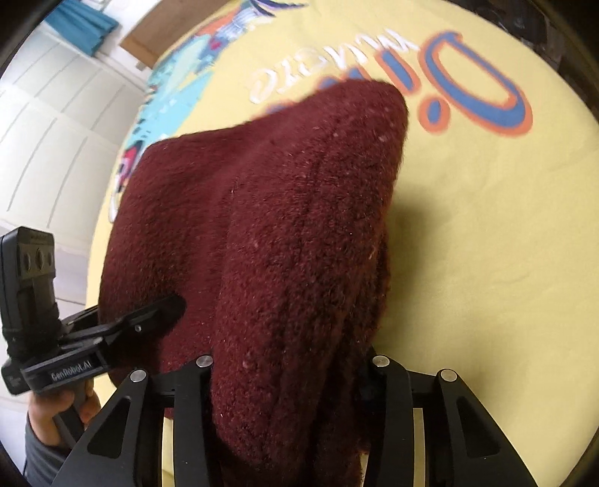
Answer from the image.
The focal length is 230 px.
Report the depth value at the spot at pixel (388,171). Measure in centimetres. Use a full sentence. The camera sees the spot at pixel (388,171) at a depth of 8.2 cm.
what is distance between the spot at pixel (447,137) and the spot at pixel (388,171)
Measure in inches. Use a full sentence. The distance separating the spot at pixel (447,137) and the spot at pixel (388,171) is roughly 5.4 in.
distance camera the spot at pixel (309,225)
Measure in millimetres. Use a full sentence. The spot at pixel (309,225) has a depth from the camera of 81 mm.
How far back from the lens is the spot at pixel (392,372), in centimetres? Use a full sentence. Looking through the camera, the spot at pixel (392,372) is about 7.1 cm away.
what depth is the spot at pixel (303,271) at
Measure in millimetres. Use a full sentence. Relative to the camera, the spot at pixel (303,271) sits at a depth of 77 mm.
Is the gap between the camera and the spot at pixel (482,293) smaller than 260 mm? Yep
